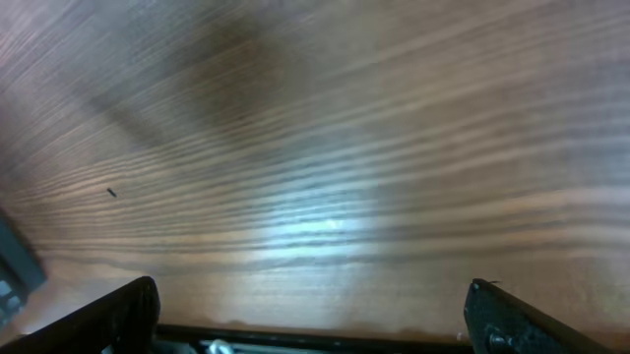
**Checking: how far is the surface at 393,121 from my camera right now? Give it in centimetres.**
It's about 19.7 centimetres away.

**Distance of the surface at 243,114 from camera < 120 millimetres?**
Nope

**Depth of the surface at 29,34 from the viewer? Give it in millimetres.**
It's about 285 millimetres away.

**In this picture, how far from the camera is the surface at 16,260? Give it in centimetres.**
Approximately 47.5 centimetres.

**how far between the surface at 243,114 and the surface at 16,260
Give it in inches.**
roughly 19.3 inches

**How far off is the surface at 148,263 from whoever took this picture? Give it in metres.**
It's 0.376 metres away.

